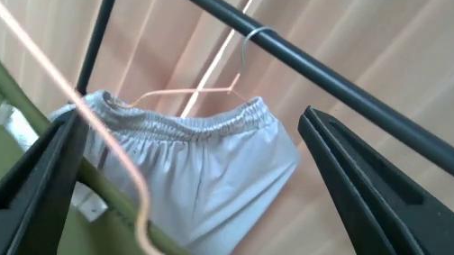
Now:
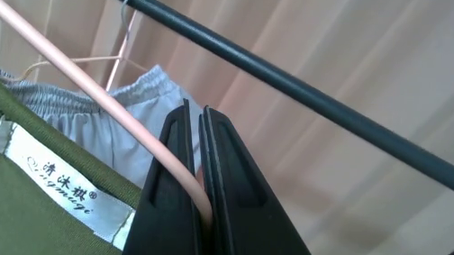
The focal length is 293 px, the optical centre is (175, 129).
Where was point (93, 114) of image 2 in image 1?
[190, 143]
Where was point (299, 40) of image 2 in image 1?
[422, 88]
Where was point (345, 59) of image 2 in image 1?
out of view
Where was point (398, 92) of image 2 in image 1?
out of view
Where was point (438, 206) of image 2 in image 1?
out of view
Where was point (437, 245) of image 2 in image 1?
out of view
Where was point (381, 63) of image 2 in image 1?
out of view
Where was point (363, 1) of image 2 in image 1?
out of view
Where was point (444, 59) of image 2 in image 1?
out of view
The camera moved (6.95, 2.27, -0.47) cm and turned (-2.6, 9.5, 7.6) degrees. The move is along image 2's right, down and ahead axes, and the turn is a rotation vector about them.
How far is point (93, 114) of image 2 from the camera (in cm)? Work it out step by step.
Same point in image 1: (190, 143)
Lens distortion: small
With the camera's turn undone = (190, 143) rotated by (2.6, -9.5, -7.6) degrees = (142, 131)
Parallax in x = 142 - 93 = 49 px
Pixels from centre = 142 - 175 = -33 px
Depth = (focal length * move right - pixels from centre * move ahead) / parallax = (293 * 6.95 - (-33) * (-0.47)) / 49 = (2036.35 - 15.51) / 49 = 2020.84 / 49 = 41.2 cm
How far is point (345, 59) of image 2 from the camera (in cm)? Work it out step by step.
Same point in image 1: out of view, so can't triangulate
Depth ≈ 45.1 cm
